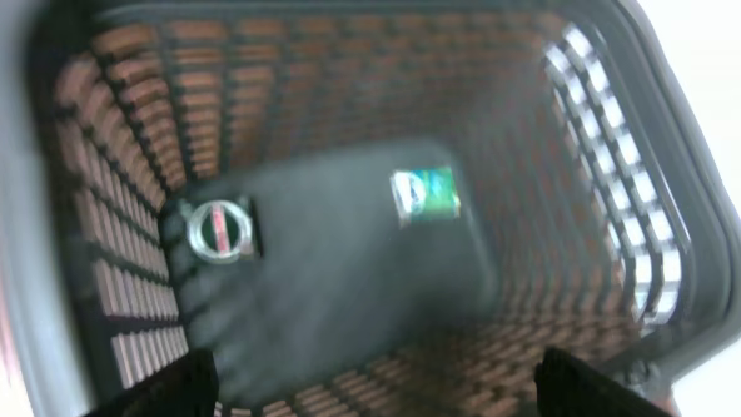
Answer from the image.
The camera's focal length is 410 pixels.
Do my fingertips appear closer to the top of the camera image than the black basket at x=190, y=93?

no

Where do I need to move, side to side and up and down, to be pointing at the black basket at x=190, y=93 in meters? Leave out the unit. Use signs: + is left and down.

[0.127, -0.032]

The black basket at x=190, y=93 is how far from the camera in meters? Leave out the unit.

0.279

